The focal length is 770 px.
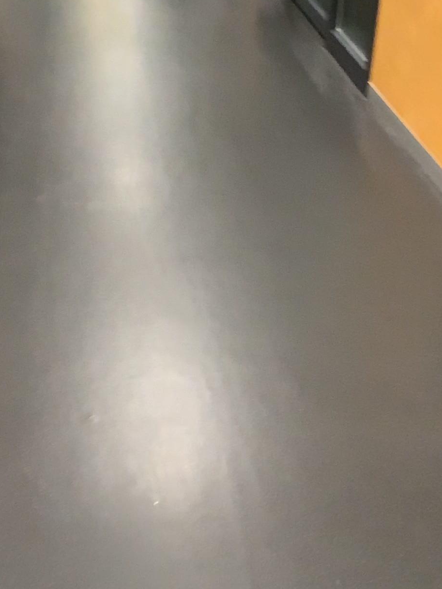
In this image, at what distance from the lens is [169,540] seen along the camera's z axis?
155 centimetres

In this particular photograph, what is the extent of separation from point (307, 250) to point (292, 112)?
984mm

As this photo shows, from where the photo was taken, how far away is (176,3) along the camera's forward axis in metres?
4.30

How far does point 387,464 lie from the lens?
171 cm

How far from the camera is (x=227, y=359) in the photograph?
78.3 inches

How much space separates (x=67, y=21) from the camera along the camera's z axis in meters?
3.98

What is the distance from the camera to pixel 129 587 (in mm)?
1473

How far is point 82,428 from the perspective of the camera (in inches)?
70.5

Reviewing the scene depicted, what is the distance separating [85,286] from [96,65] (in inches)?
66.1

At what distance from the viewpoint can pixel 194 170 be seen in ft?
9.16

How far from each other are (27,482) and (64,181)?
4.36ft

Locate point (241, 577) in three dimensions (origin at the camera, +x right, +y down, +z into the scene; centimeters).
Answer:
(4, 53, 150)

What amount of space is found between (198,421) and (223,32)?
2.74 m

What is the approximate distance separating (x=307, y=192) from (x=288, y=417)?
3.51 feet

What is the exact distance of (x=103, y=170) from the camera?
9.10 feet

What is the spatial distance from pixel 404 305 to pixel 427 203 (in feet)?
1.79

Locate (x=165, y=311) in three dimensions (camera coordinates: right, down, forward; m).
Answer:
(-0.15, 0.05, 2.14)

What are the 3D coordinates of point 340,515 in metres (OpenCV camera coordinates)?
(0.24, 0.45, 1.61)
